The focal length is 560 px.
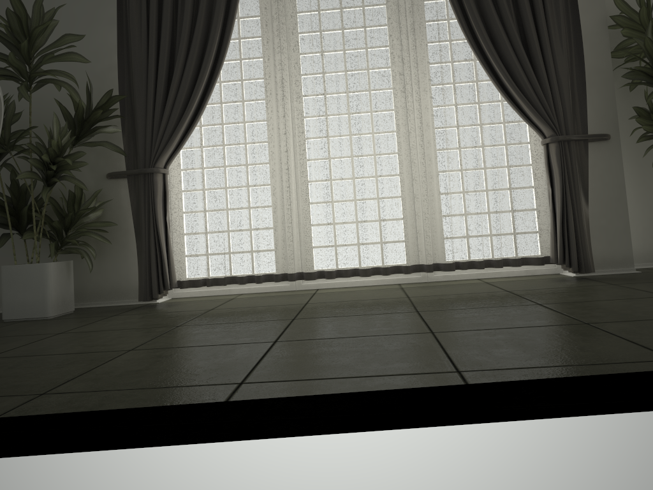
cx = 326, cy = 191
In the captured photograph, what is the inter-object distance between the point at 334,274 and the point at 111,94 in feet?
6.57

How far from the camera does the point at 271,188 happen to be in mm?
4097

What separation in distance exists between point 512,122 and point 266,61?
180 cm

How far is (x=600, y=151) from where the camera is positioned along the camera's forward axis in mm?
3983

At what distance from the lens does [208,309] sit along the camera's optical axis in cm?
345

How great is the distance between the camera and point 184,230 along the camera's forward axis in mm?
4055

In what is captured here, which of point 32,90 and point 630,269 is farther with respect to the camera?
point 630,269

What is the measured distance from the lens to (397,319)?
2.57 metres

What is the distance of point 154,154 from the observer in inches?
152

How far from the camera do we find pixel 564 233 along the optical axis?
3623 millimetres

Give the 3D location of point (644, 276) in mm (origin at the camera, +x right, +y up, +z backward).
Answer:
(2040, -544, -3612)

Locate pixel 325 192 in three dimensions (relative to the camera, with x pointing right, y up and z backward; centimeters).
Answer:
(-1, 0, -398)

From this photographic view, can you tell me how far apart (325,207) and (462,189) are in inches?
38.1

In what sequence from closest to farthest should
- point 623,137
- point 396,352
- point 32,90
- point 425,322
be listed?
point 396,352, point 425,322, point 32,90, point 623,137

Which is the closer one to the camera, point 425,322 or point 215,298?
point 425,322

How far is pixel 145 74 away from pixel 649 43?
3.33 m

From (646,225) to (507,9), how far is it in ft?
6.35

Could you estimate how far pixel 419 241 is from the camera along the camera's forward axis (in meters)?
4.01

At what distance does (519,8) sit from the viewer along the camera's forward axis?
3.86 metres

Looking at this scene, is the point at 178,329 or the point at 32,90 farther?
the point at 32,90

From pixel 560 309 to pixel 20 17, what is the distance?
3.44m

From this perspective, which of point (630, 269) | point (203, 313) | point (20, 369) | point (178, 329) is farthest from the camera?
point (630, 269)

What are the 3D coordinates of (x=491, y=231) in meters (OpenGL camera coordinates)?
(1.15, -0.28, -3.94)
